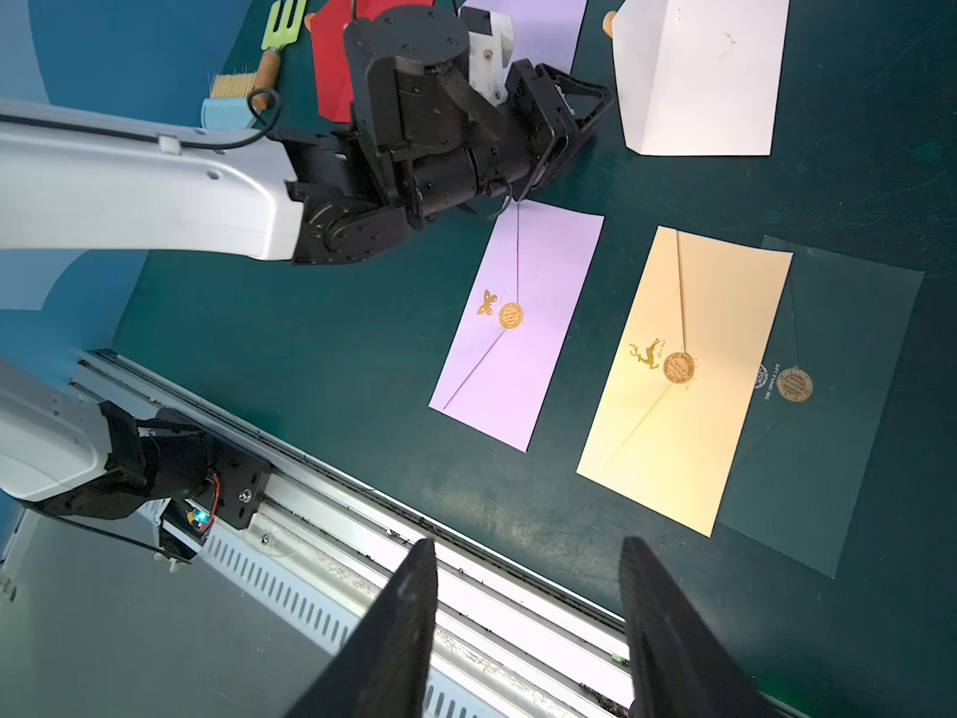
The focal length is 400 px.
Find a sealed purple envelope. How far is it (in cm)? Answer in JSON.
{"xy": [524, 324], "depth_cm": 39.5}
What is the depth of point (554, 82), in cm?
33.4
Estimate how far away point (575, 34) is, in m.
0.445
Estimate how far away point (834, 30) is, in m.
0.364
